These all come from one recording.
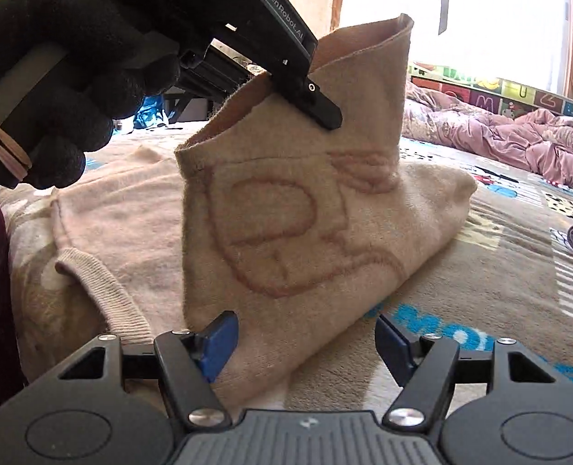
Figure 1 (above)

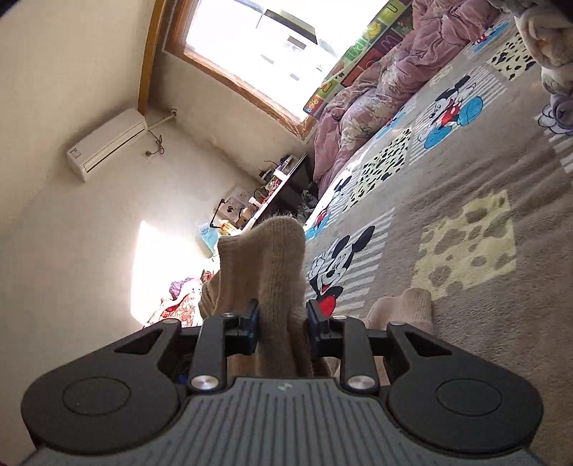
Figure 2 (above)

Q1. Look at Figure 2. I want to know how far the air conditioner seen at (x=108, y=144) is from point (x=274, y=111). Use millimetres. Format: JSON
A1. {"estimate_mm": 1414}

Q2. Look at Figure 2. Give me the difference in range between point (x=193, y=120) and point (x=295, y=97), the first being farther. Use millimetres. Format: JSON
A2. {"estimate_mm": 525}

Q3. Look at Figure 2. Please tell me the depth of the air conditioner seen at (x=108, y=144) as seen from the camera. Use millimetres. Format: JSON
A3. {"estimate_mm": 1768}

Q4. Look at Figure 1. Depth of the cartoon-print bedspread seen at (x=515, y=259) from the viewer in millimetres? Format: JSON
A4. {"estimate_mm": 308}

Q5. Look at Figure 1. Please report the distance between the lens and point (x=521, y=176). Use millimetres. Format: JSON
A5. {"estimate_mm": 902}

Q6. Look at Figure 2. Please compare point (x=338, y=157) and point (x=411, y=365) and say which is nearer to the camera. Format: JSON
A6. {"estimate": "point (x=411, y=365)"}

